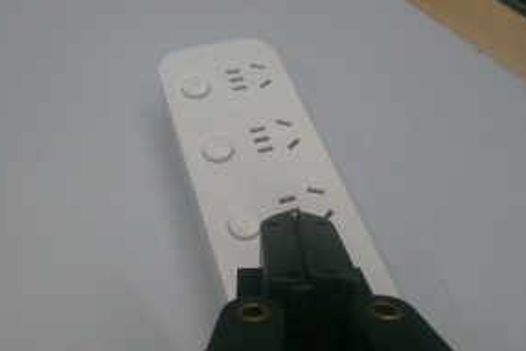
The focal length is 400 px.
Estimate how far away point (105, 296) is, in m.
0.187
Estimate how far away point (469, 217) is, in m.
0.217
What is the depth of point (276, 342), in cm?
6.4
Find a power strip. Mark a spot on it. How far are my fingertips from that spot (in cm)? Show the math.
Where the fingertips would meet: pixel (281, 243), depth: about 11.2 cm
Power strip: pixel (256, 160), depth: about 18.8 cm
Ahead = object depth - fingertip depth = 18.8 - 11.2 = 7.6 cm
Right of the fingertips: about -0.6 cm
Down from the fingertips: about -3.4 cm
Total distance = sqrt(ahead^2 + right^2 + down^2) = sqrt(7.6^2 + (-0.6)^2 + (-3.4)^2) = 8.3 cm
